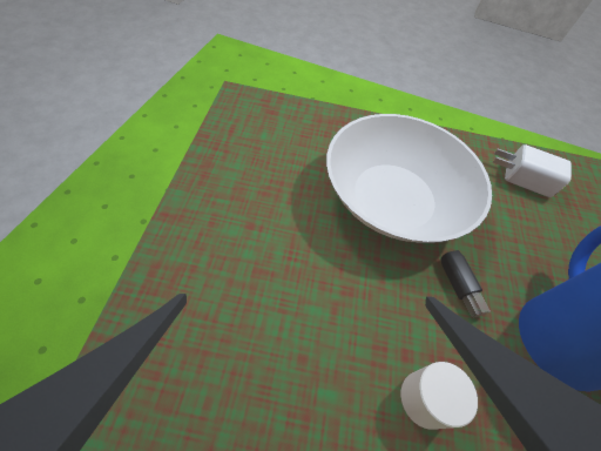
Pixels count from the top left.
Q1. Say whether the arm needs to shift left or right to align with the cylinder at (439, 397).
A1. Right.

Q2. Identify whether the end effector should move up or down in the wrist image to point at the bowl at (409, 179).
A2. Up.

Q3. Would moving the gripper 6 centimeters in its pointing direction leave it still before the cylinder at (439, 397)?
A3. No.

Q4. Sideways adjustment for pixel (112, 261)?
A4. Left: 13.9 centimeters.

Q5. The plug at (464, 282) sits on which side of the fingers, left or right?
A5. Right.

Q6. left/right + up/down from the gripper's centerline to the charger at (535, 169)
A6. Right: 20.6 centimeters and up: 3.5 centimeters.

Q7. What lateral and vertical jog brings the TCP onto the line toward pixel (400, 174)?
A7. Right: 8.7 centimeters and up: 3.0 centimeters.

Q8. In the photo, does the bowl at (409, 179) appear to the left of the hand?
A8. No.

